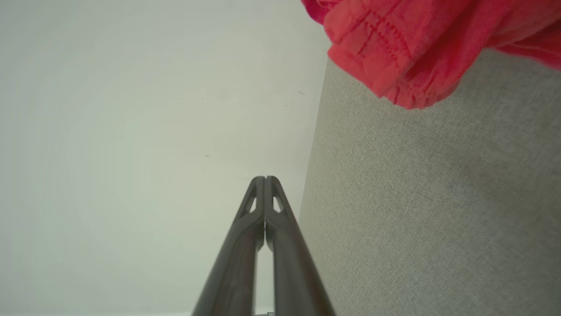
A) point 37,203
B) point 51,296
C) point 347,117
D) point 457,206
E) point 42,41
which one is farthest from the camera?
point 51,296

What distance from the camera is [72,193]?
1.963 feet

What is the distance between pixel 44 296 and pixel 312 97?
110.4 cm

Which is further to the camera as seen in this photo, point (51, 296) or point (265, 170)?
point (51, 296)

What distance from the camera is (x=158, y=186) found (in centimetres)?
63.3

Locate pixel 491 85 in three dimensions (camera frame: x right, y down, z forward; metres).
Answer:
(0.111, -0.038, 0.119)

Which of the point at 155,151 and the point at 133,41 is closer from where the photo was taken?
the point at 133,41

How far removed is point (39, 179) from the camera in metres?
0.56

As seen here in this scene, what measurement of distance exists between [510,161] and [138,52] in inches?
22.87

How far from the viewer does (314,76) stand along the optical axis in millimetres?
534

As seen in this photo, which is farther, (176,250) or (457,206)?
(176,250)

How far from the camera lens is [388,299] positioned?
20.0 centimetres

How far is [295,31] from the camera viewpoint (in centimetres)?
47.8

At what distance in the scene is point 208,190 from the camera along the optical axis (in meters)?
0.66

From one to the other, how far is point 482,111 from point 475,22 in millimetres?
73

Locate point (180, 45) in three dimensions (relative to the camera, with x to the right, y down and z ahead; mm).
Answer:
(-208, -235, 466)

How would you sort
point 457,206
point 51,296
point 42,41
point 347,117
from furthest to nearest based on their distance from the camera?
point 51,296
point 42,41
point 347,117
point 457,206

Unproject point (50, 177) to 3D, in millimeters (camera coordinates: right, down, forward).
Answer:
(-609, 52, 563)

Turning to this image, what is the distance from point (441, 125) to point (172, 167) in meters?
0.61

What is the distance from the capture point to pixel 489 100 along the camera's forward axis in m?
0.12

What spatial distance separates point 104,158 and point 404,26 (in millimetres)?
698

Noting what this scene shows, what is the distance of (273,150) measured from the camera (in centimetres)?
62.5

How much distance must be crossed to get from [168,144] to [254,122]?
0.23 meters
